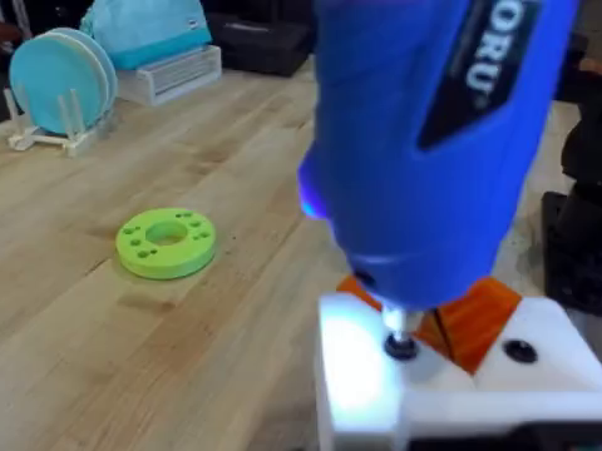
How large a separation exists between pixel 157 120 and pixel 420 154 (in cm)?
65.2

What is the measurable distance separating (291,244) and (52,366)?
0.748 ft

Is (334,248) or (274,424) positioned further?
(334,248)

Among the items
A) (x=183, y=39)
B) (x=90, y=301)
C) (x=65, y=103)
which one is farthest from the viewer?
(x=183, y=39)

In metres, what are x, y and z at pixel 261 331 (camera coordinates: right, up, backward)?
(-0.031, -0.085, -0.364)

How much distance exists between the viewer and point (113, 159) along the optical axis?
570mm

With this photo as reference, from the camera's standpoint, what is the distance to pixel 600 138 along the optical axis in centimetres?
37.6

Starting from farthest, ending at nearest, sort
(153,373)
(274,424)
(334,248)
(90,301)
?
(334,248) → (90,301) → (153,373) → (274,424)

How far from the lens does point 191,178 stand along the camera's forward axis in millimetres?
545

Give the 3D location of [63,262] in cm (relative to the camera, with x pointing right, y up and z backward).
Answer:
(-21.5, -3.4, -41.4)

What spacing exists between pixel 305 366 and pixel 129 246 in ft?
0.626

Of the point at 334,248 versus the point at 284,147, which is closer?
the point at 334,248

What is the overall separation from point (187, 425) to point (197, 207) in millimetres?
254

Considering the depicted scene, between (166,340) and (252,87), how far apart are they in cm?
57.1

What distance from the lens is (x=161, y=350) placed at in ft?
1.125

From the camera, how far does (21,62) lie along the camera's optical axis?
56.3 cm

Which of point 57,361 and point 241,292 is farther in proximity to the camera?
point 241,292

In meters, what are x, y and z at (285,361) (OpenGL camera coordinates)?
(-0.012, -0.102, -0.342)

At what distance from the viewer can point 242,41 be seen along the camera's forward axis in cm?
83.9

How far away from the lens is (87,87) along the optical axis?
0.569 metres

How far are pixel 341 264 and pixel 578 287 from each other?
216 mm

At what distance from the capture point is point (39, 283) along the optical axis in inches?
15.36

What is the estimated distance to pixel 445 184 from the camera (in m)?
0.079
